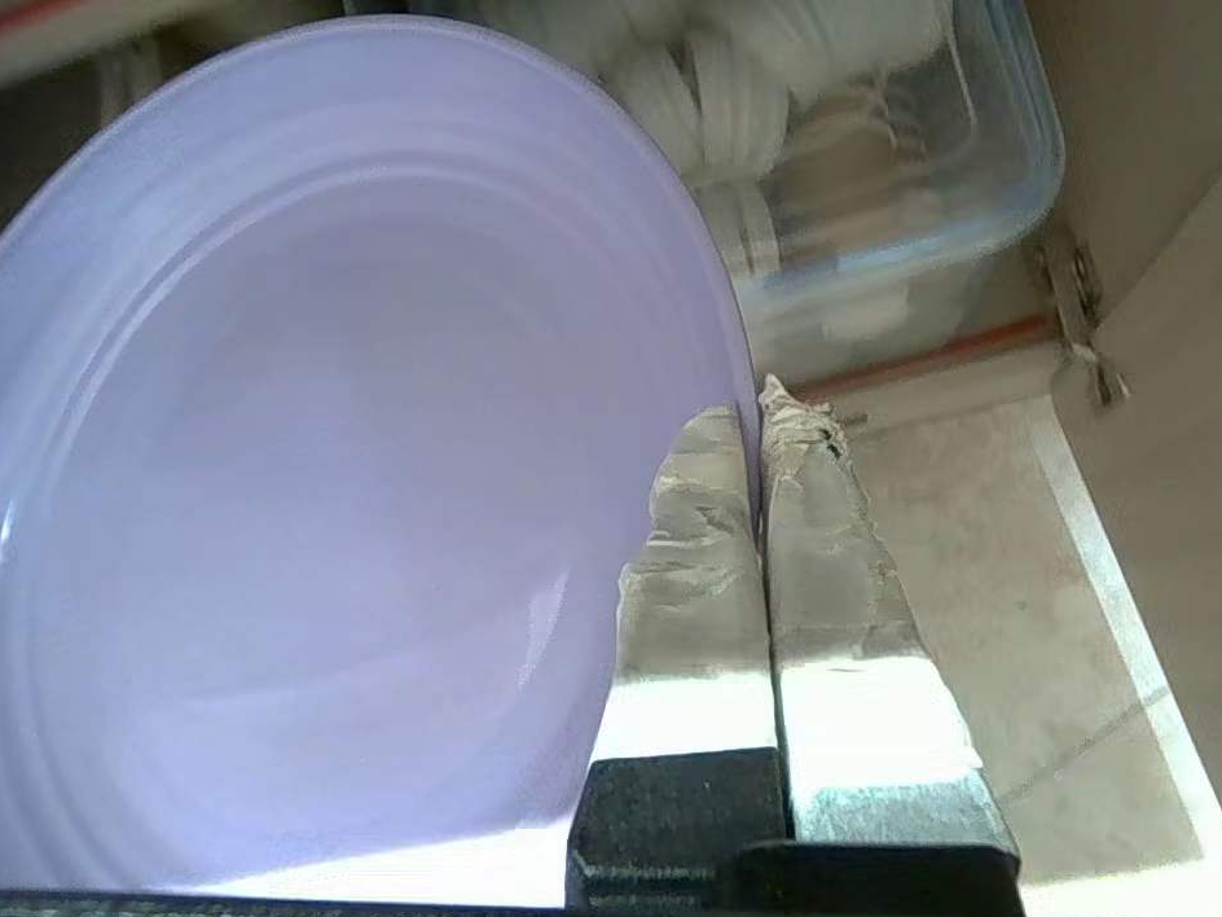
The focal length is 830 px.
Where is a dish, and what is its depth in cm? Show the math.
Location: (280, 479)
Endpoints: (210, 61), (346, 857)
Apparent size = √((346 − 210)² + (857 − 61)²) = 808 px
Actual size ≈ 16.2 cm
Distance from the camera = focal length × actual size / apparent size = 830 × 16.2 / 808 = 16.6 cm
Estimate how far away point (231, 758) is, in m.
0.169
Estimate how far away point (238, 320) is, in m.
0.189
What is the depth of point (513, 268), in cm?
16.9
